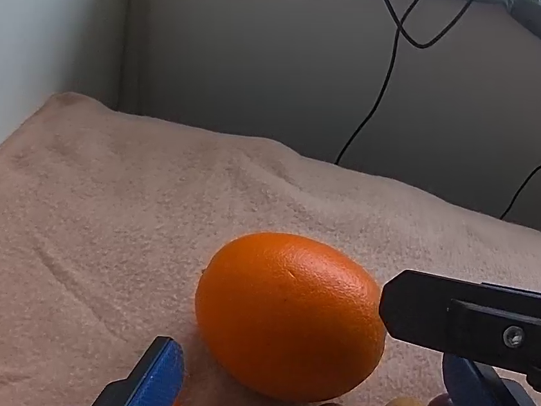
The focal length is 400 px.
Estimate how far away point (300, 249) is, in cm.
14.1
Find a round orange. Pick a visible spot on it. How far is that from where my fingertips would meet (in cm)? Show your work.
Where the fingertips would meet: pixel (314, 337), depth: about 13.1 cm
Round orange: pixel (288, 313), depth: about 12.7 cm
Forward = object depth - fingertip depth = 12.7 - 13.1 = -0.4 cm
Right of the fingertips: about -0.8 cm
Down from the fingertips: about -0.9 cm
Straight-line distance = sqrt(forward^2 + right^2 + down^2) = sqrt((-0.4)^2 + (-0.8)^2 + (-0.9)^2) = 1.3 cm
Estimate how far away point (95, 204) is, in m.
0.19
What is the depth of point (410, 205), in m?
0.28
